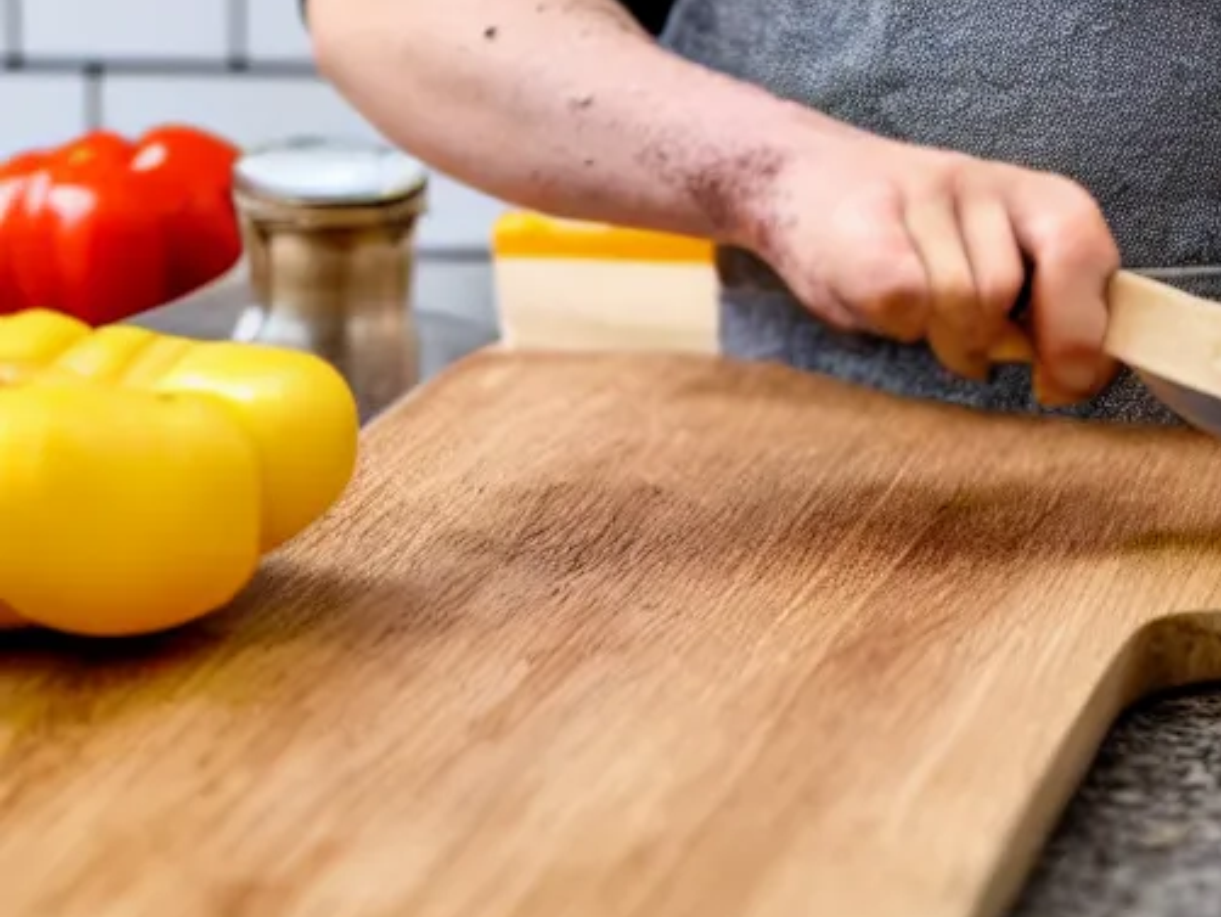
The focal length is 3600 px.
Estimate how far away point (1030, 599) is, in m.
1.220
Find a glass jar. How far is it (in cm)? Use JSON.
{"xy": [334, 259], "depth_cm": 154.4}
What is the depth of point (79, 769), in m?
1.095
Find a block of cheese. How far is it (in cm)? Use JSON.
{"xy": [601, 285], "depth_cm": 151.9}
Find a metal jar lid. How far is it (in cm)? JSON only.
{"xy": [329, 183], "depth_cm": 154.0}
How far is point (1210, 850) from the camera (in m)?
1.083
